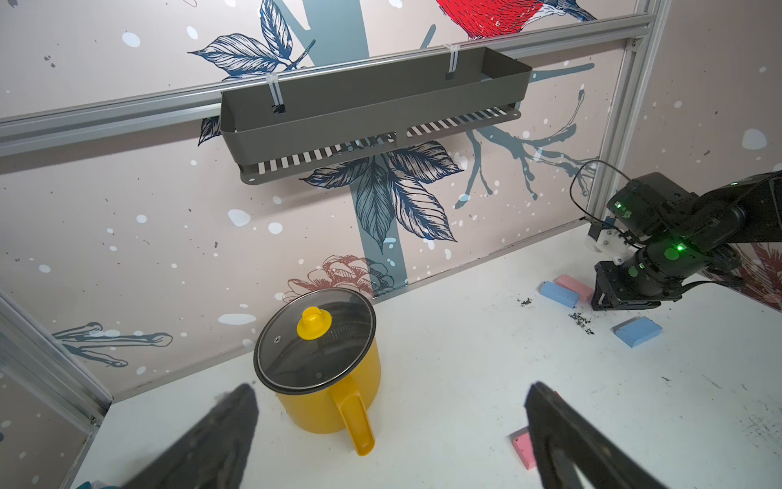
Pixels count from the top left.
Is the pink cross block @ (519, 440) on the gripper's right or left side?
(1) right
(2) left
Answer: 1
Please estimate how far the pink cross block @ (519, 440) lies ahead of the gripper tips along its pointing axis.
(1) 14 centimeters
(2) 8 centimeters
Answer: 1
Where is the pink cross block @ (519, 440) vertically relative to where my hand is pointing, in the wrist camera image?
(1) down: 28 centimeters
(2) up: 28 centimeters
Answer: 1
